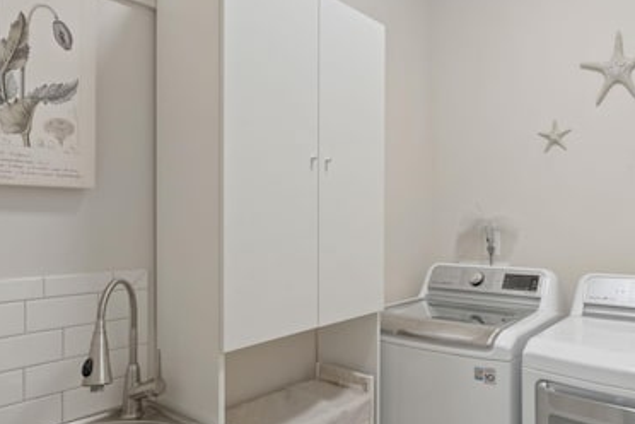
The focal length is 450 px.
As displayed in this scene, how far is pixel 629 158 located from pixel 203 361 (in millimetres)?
1914

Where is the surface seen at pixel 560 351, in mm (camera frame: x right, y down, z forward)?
(775, 444, 1301)

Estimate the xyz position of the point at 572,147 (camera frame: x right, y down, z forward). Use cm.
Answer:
(125, -32, 203)

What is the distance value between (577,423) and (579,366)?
0.58ft

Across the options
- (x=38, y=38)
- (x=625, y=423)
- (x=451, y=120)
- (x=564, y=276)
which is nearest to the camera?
(x=625, y=423)

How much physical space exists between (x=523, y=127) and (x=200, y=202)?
170 centimetres

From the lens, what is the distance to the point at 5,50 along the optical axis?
4.22ft

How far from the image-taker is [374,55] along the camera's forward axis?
170cm

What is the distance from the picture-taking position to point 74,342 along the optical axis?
1.36 m

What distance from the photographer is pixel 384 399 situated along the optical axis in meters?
1.74

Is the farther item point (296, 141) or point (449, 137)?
point (449, 137)

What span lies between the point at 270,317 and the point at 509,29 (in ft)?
6.44

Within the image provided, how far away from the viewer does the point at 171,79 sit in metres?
1.44

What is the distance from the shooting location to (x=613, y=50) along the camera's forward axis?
1.90 m

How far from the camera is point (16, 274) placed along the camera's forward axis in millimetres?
1293

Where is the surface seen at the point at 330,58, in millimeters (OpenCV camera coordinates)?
(58, -501, 1540)

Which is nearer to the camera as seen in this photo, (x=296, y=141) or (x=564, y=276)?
(x=296, y=141)

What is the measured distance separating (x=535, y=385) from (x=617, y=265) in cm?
91

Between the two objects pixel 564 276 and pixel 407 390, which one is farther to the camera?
pixel 564 276

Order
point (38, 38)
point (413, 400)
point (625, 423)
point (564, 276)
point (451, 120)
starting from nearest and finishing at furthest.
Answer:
point (625, 423)
point (38, 38)
point (413, 400)
point (564, 276)
point (451, 120)

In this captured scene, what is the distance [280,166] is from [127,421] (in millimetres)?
818

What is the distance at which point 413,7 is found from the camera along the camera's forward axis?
8.37 ft

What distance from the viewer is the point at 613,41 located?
1.90 m
